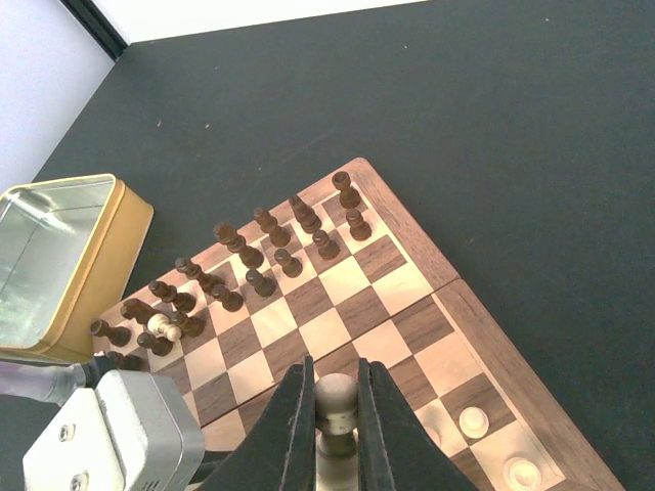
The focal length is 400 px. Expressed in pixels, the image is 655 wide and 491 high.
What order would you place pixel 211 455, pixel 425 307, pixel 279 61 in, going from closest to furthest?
pixel 211 455
pixel 425 307
pixel 279 61

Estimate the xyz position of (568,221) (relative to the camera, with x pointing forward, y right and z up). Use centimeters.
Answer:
(28.8, 17.8, 1.8)

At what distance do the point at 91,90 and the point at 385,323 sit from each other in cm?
71.7

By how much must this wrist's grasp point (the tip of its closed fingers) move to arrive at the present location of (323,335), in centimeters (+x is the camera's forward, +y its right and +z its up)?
(18.5, -0.2, -2.9)

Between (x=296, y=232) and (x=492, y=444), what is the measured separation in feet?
0.665

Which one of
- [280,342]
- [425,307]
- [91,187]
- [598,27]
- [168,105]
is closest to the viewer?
[425,307]

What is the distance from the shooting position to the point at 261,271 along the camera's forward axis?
326 mm

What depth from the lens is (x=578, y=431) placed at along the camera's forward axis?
8.19 inches

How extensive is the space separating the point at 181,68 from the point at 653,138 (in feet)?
1.866

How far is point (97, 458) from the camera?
115mm

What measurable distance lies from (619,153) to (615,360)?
0.160 metres

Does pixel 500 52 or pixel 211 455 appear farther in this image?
pixel 500 52

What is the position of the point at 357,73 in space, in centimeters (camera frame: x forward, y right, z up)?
(44.5, 3.8, 19.4)

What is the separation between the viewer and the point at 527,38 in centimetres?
38.7

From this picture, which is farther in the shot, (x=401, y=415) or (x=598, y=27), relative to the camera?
(x=598, y=27)

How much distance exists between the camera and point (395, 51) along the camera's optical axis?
442mm

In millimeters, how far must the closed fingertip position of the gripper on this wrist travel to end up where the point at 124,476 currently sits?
73

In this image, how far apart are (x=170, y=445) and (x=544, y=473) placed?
0.621 feet

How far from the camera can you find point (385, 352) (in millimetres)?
261

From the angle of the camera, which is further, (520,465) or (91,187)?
(91,187)

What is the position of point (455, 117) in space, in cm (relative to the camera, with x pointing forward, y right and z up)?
(36.8, 12.2, 12.0)

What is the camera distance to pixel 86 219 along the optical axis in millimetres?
486

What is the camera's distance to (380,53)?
0.450m

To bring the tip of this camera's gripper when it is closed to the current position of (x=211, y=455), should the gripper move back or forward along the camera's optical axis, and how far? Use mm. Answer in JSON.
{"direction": "forward", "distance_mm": 104}

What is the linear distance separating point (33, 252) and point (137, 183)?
15.4 cm

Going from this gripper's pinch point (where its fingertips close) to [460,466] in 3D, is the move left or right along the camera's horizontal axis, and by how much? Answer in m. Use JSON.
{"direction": "right", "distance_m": 0.072}

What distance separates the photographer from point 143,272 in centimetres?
40.4
